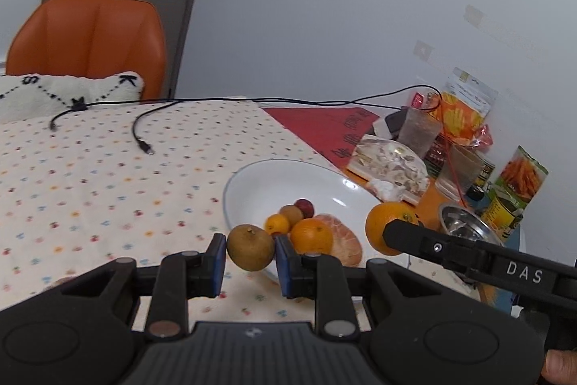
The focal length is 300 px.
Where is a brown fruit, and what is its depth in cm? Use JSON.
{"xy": [249, 245], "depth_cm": 14.2}
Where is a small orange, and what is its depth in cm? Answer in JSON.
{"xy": [310, 234], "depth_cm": 27.0}
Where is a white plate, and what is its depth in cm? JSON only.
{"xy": [267, 185], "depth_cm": 34.5}
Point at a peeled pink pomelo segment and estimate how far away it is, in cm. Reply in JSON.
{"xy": [348, 249], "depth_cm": 29.0}
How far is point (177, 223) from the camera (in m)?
0.288
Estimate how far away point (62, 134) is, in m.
0.356
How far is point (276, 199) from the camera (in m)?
0.345
